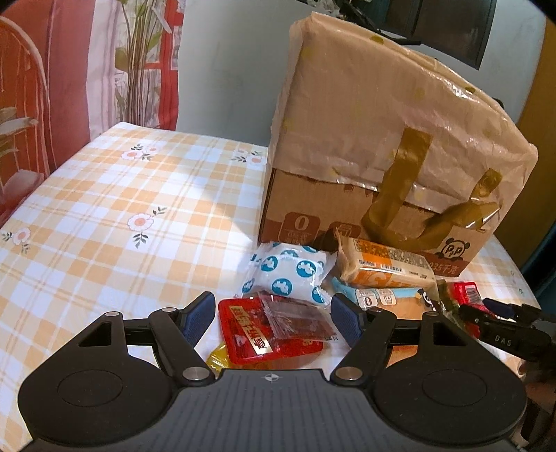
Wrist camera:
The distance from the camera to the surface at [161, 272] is 22 cm.
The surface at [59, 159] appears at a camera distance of 34 cm.
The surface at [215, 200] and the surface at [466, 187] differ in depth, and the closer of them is the surface at [466, 187].
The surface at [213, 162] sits 39 cm from the camera.
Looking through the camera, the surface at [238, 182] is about 36 cm away.
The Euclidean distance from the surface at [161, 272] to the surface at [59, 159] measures 35 cm.
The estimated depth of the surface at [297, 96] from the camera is 17 cm.
